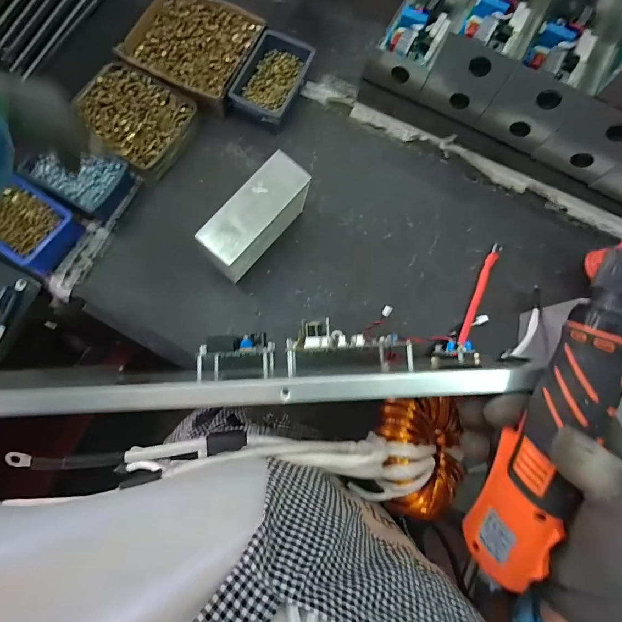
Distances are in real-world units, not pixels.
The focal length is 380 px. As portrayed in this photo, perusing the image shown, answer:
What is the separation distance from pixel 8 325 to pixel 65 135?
1.110 feet

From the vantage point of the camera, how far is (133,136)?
0.58 m

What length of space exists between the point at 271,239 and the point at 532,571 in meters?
0.47

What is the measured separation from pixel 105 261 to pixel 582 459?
595 millimetres

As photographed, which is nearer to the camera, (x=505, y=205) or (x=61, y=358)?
(x=505, y=205)

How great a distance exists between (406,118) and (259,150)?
0.27 metres

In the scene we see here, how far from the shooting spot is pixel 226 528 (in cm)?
19.1

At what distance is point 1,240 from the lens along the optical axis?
50.0 cm

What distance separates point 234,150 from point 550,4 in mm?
581

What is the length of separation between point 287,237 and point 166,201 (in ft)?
0.67

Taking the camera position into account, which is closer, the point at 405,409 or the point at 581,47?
the point at 405,409

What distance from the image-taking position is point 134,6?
697mm

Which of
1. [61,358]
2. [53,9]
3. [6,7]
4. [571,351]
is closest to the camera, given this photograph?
[571,351]

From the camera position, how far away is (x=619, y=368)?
23.4cm

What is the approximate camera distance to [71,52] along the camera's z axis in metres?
0.65

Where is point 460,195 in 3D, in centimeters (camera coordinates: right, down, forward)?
(24.5, -19.3, 63.9)

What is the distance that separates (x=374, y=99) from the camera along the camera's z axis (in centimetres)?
66.4

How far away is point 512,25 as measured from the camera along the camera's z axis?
0.60 metres

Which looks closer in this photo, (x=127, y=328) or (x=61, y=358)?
(x=127, y=328)

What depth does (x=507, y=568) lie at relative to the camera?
0.871 ft

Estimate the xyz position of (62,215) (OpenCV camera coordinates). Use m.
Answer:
(-0.356, -0.138, 0.519)

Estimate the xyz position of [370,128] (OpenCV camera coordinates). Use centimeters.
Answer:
(9.9, -31.4, 64.2)

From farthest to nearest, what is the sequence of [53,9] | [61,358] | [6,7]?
[61,358], [53,9], [6,7]
